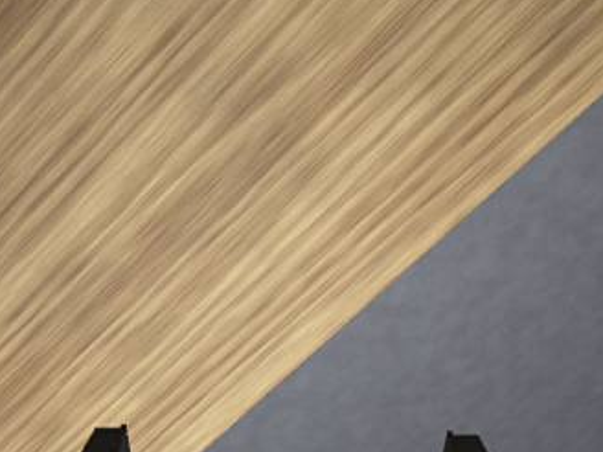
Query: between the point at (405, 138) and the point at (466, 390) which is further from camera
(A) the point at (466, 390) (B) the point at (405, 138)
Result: (A)
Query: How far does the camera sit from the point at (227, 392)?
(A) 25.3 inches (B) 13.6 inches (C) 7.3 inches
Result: (B)
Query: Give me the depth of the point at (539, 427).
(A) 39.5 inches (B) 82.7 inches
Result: (B)
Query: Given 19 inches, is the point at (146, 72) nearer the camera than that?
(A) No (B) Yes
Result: (B)
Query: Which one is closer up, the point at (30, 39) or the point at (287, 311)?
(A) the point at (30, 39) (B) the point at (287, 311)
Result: (A)
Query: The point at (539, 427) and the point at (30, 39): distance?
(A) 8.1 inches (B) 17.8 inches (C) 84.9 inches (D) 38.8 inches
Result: (C)
